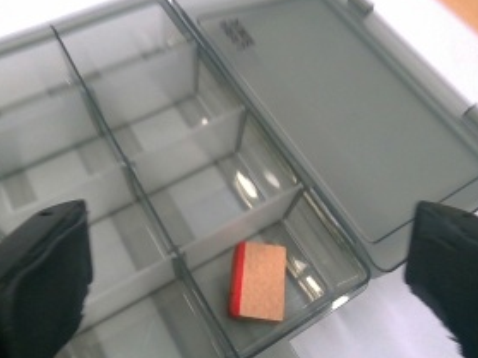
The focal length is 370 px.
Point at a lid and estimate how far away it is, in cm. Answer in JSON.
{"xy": [391, 144], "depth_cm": 22.2}
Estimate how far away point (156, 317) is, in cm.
17.8
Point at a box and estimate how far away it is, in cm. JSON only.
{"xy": [161, 108], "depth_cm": 22.7}
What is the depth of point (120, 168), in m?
0.167
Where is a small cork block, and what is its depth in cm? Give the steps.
Position in the image: (259, 257)
Endpoints: (256, 316), (259, 243)
Size in pixels = sqrt((259 - 256)**2 + (316 - 243)**2) = 73 px
Physical size ~ 3.4 cm
Distance from the camera = focal length * physical size / size in pixels = 370 * 3.4 / 73 = 17.2 cm
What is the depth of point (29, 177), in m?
0.205
